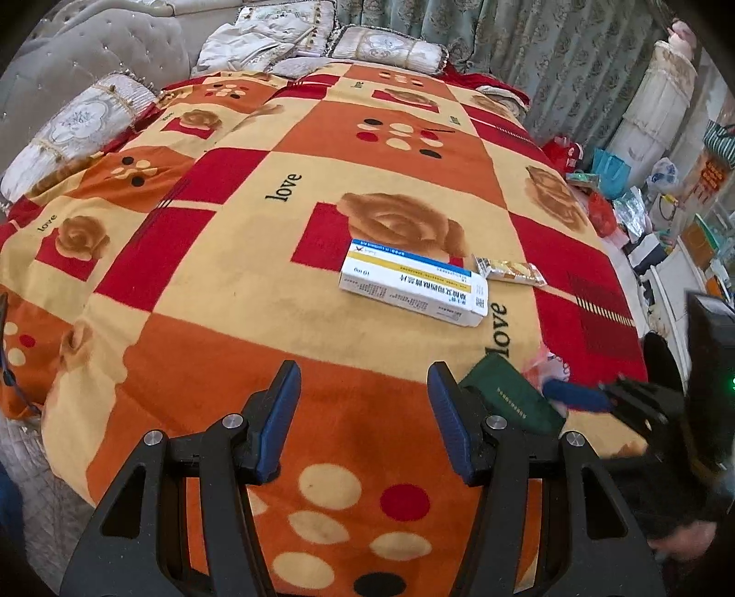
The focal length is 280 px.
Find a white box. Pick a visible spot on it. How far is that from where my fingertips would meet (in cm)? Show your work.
Where the fingertips would meet: at (363, 374), depth ~ 13.1 cm
White box: at (413, 287), depth ~ 21.9 cm
Forward = object depth - fingertip depth = 21.9 - 13.1 = 8.8 cm
Right of the fingertips ~ 3.9 cm
Down from the fingertips ~ -4.5 cm
Straight-line distance = sqrt(forward**2 + right**2 + down**2) = sqrt(8.8**2 + 3.9**2 + (-4.5)**2) = 10.6 cm
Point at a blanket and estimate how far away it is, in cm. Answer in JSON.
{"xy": [220, 321], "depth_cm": 19.9}
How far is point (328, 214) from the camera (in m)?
0.278
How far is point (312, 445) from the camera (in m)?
0.163
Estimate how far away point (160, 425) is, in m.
0.147
